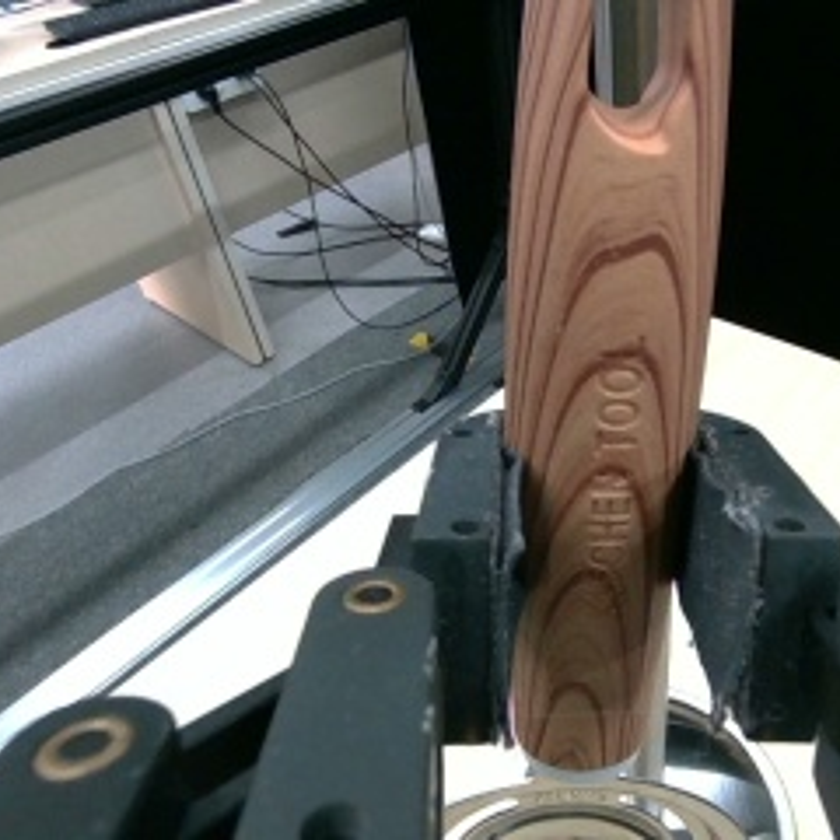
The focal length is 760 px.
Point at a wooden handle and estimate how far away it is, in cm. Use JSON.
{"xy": [617, 169], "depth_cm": 8.0}
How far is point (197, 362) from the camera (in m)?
1.947
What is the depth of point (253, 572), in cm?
136.8
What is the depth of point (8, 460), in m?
1.702
